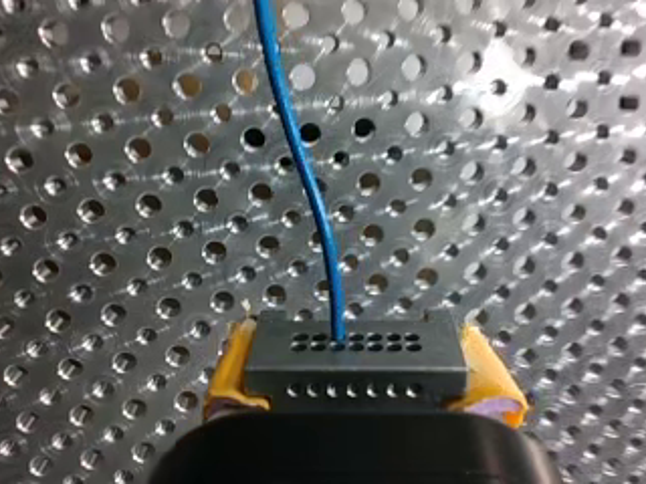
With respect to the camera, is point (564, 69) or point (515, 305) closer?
point (564, 69)

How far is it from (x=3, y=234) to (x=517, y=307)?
0.20 metres

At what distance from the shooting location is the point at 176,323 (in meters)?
0.23

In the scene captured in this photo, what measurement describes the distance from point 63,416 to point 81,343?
3.2 cm

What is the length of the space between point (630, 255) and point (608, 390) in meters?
0.06

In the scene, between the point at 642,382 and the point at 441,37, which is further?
the point at 642,382

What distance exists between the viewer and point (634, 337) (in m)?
0.25

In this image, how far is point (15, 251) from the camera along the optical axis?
0.22 m

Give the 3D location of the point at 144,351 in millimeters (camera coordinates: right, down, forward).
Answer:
(-69, 42, 236)

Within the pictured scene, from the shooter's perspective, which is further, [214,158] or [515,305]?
[515,305]

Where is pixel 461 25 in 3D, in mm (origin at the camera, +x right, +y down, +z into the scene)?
(49, -76, 215)

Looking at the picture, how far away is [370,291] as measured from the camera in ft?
0.78

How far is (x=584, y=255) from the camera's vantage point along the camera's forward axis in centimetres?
24.0

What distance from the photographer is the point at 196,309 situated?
234 millimetres

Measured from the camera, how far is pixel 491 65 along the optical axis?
219mm

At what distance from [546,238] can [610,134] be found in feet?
0.15

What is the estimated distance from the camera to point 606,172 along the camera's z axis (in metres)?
0.23

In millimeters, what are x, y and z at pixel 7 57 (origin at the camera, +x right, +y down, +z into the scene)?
(-104, -61, 207)

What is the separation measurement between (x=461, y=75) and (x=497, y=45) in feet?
0.05

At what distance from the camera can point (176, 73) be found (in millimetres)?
212

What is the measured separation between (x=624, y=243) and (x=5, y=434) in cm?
25.6
